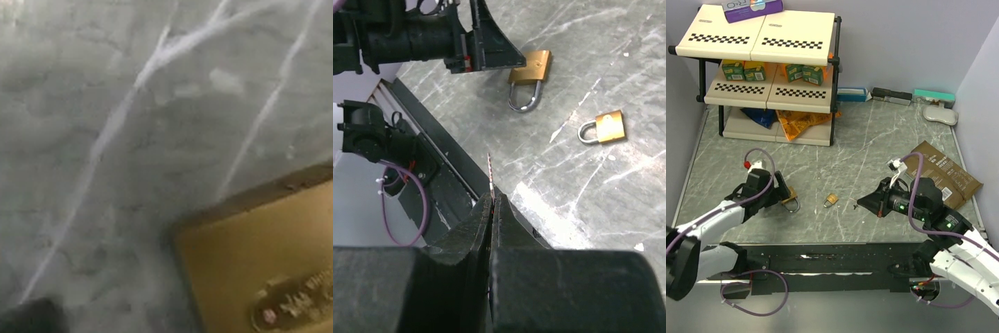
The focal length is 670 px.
Q1. the depth at the large brass padlock at (316,275)? Use a full sentence.
A1. The large brass padlock at (316,275) lies at roughly 15.3 cm from the camera.

Q2. camera to the point at (306,316) distance pls
Use a full sentence.
A2. Looking through the camera, the point at (306,316) is about 15.3 cm away.

Q3. distance camera the point at (191,332)
Use a full sentence.
A3. As far as I can tell, the point at (191,332) is 16.5 cm from the camera.

Q4. Quick sanity check: the point at (272,146) more than 26 cm out from the camera? (Y/N)
A4. N.

Q5. For this image, determine the depth of the point at (121,274). Use a full sentence.
A5. The point at (121,274) sits 16.0 cm from the camera.

Q6. Could you estimate how far the point at (275,323) is from the camera? Use a full sentence.
A6. The distance from the camera to the point at (275,323) is 15.2 cm.

Q7. Work out how far the large brass padlock at (316,275) is from the point at (272,146). Use a full sentence.
A7. The point at (272,146) lies at a distance from the large brass padlock at (316,275) of about 3.4 cm.

